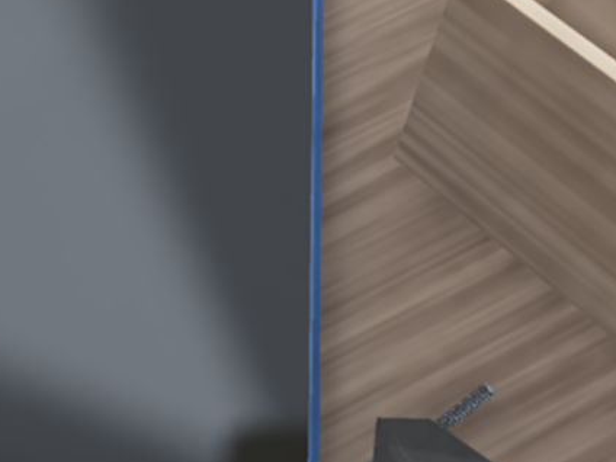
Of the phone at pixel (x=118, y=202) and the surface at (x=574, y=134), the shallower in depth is the surface at (x=574, y=134).
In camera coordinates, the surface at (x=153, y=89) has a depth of 16.7 centimeters.
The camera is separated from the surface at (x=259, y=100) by 16.7 centimeters.
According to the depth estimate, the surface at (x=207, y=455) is 14.9 centimeters from the camera.
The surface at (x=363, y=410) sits 16.0 centimeters from the camera.
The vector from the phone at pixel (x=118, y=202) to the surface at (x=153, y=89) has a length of 2.4 centimeters.
